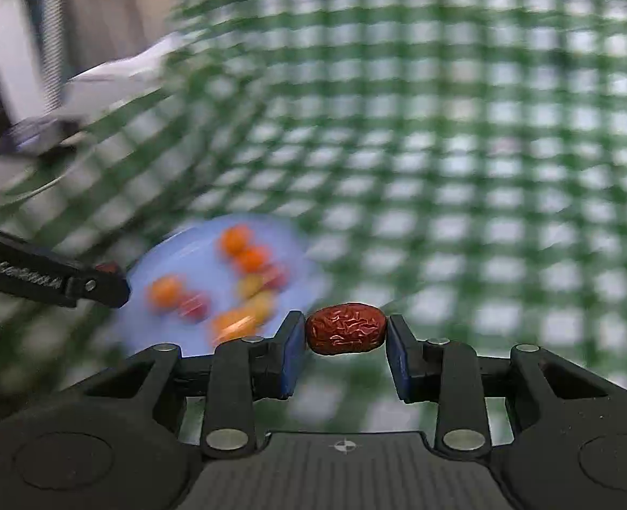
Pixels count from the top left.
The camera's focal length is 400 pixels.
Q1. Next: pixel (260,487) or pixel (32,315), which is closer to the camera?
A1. Pixel (260,487).

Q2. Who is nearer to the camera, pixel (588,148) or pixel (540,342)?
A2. Pixel (540,342).

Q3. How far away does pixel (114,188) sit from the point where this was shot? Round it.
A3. 42 centimeters.

